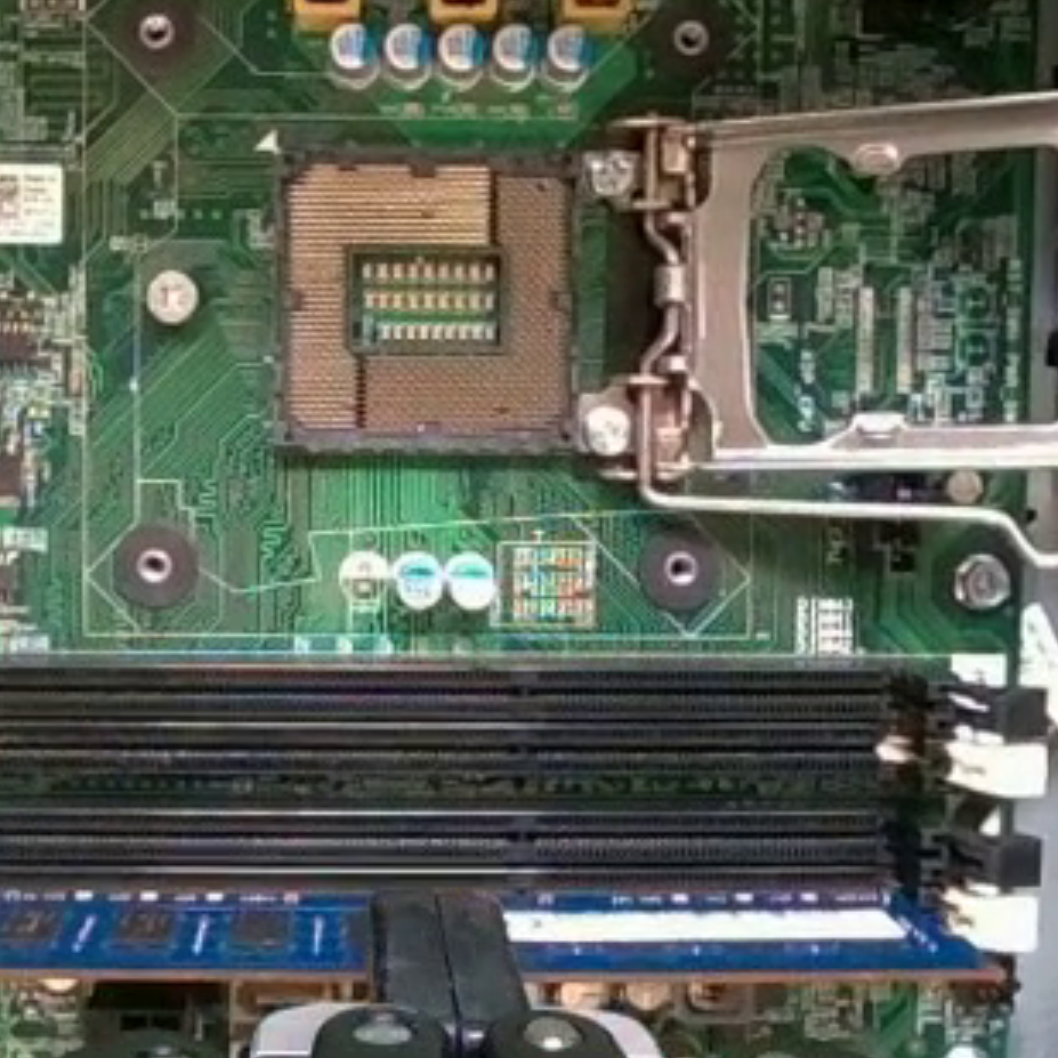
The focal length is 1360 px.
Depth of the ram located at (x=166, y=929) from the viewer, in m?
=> Approximately 0.176 m.
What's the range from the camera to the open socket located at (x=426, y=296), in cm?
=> Approximately 19.1 cm.
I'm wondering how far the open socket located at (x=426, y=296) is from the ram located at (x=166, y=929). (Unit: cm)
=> Approximately 9.3 cm.
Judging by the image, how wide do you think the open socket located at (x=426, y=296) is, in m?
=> Approximately 0.040 m.
